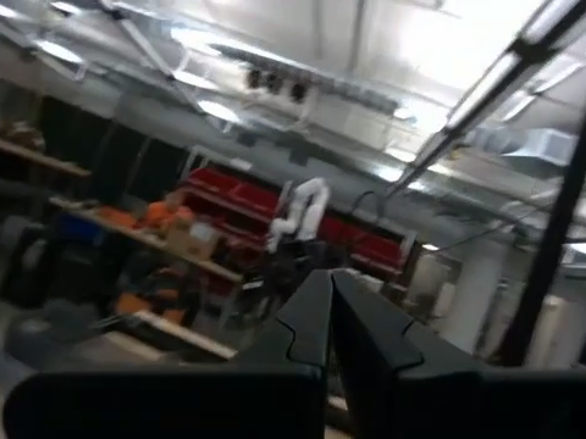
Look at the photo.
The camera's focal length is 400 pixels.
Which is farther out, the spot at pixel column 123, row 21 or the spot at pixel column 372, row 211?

spot at pixel column 372, row 211

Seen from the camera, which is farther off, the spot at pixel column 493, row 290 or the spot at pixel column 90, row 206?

spot at pixel column 493, row 290

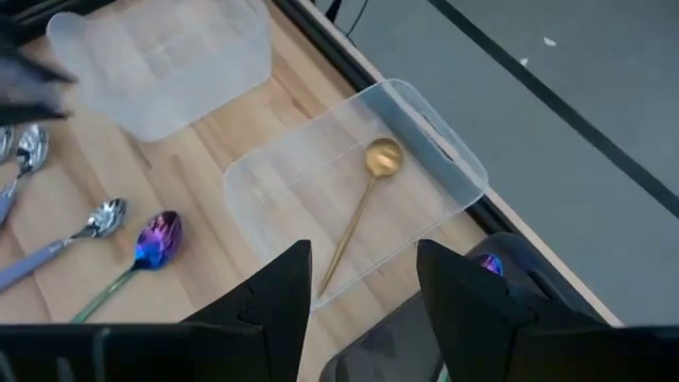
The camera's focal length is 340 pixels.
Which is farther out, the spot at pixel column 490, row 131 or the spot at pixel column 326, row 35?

spot at pixel column 490, row 131

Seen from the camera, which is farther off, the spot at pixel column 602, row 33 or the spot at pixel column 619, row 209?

spot at pixel column 602, row 33

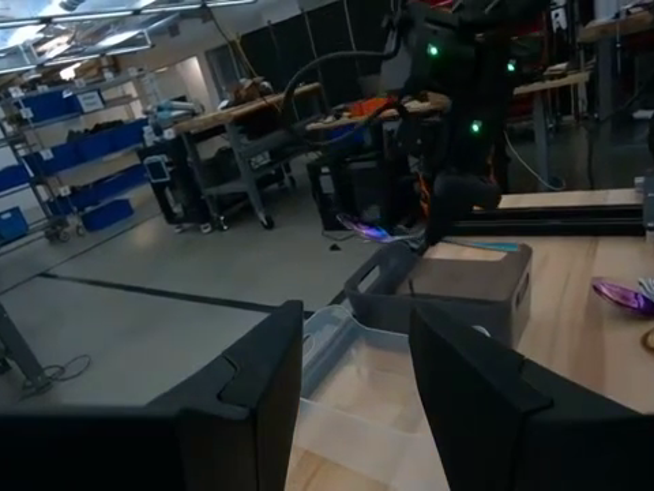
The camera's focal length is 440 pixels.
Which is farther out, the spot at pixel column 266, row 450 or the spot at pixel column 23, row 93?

spot at pixel column 23, row 93

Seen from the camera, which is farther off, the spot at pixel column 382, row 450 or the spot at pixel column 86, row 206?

spot at pixel column 86, row 206

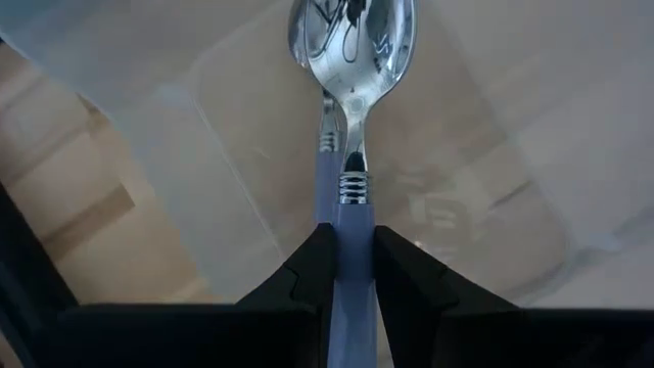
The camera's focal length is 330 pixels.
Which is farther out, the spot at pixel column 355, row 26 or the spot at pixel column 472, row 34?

spot at pixel column 472, row 34

